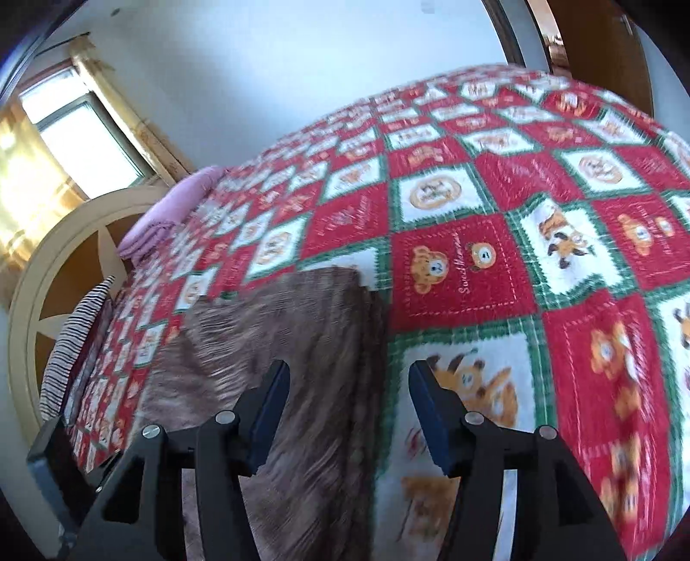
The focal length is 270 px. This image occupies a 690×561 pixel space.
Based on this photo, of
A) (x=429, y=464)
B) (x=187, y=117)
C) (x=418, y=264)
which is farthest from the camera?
(x=187, y=117)

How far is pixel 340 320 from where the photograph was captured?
15.2 cm

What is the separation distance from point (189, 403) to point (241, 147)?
1947 mm

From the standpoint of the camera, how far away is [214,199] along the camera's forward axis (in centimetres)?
82.2

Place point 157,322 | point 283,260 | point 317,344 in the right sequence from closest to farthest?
point 317,344
point 283,260
point 157,322

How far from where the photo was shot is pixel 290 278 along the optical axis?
0.185m

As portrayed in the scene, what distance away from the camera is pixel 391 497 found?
98 millimetres

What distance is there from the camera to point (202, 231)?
59.9 cm

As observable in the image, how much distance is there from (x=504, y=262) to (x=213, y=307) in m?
0.242

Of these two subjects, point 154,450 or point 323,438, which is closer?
point 154,450

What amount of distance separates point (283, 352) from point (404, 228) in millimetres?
138

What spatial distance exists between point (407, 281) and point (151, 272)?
865 mm

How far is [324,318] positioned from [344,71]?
5.875 ft

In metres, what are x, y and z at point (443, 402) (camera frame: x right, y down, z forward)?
(0.033, 0.036, 0.081)

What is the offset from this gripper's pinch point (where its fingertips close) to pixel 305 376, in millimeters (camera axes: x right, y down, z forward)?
(-24, 7, 11)

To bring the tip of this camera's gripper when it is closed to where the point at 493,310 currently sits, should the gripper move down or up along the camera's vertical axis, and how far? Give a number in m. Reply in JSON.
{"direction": "up", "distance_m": 0.028}

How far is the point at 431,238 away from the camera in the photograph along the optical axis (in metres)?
0.193

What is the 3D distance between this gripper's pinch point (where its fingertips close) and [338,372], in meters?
0.010

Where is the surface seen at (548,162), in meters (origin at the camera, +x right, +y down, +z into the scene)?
(0.199, -0.132, 0.180)

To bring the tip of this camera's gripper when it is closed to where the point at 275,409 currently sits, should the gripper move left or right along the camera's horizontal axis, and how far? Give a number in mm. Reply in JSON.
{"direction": "left", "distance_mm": 27}

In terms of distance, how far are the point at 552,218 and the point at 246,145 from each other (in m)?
1.970

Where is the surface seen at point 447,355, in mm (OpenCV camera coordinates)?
(55, 33, 136)

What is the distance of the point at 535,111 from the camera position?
0.249 m

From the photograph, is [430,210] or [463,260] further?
[430,210]

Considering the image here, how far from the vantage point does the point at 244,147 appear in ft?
5.236

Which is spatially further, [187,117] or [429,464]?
[187,117]

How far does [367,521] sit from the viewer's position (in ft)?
0.305
